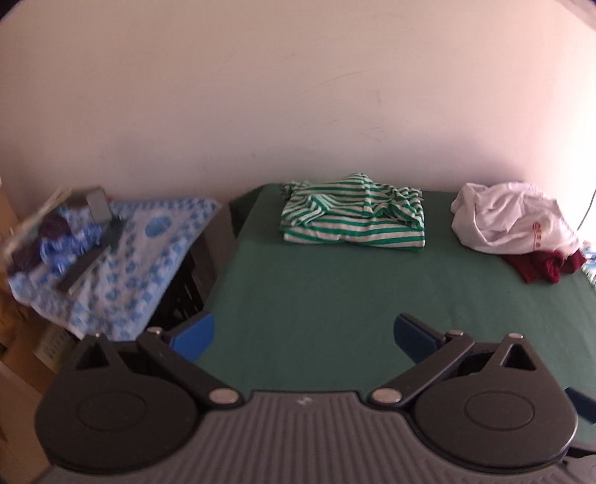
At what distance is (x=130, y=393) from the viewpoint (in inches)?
2.02

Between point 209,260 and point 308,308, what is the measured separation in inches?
21.07

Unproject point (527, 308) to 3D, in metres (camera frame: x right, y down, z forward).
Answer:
(0.360, 0.097, 0.341)

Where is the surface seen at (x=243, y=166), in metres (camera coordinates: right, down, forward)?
(-0.157, -0.202, 0.649)

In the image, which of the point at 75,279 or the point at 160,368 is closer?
the point at 160,368

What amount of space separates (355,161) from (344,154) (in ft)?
0.106

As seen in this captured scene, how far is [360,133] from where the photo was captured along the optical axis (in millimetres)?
581

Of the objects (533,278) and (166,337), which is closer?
(166,337)

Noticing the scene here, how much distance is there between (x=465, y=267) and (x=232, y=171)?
0.563m

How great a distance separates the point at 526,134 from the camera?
0.511 metres

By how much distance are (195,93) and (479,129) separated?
679 mm

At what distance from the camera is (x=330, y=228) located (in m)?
0.466

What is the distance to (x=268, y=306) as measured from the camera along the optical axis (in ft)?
1.217

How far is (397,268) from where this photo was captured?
430 mm

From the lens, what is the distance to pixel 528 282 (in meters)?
0.380

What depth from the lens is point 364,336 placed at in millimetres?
331

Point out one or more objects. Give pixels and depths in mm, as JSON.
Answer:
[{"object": "blue cloth", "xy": [123, 253], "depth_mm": 479}, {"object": "striped shirt", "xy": [354, 214], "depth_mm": 475}, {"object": "wall", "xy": [298, 93], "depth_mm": 534}]

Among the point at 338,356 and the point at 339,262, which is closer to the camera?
the point at 338,356
